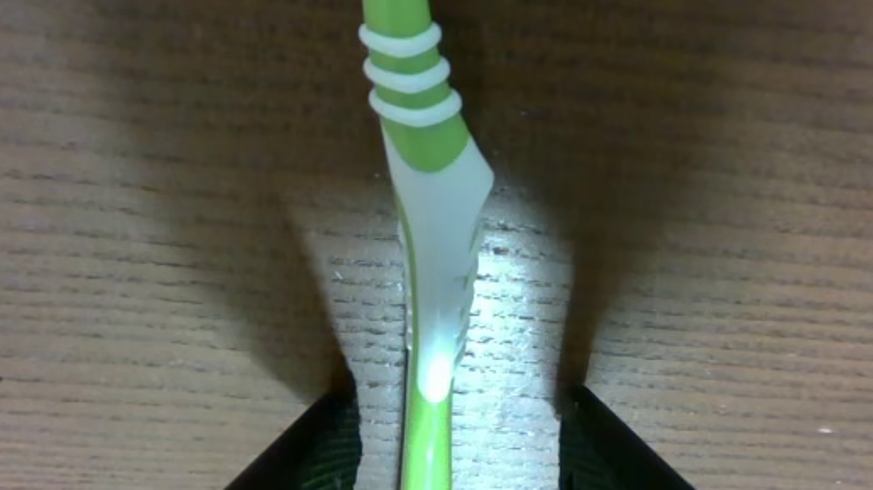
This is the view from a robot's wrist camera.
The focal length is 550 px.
I need to know whether the green toothbrush at pixel (413, 136) is less than 10 centimetres from the hand's fingertips. Yes or no? -> yes
